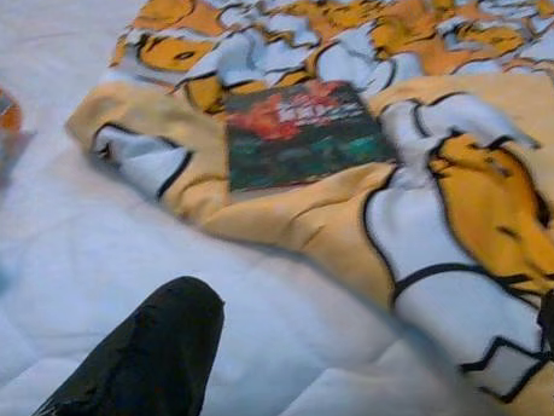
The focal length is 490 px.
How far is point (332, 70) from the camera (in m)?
0.59
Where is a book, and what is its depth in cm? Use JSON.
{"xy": [303, 134], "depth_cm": 44.2}
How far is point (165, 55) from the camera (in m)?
0.63
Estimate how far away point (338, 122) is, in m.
0.45
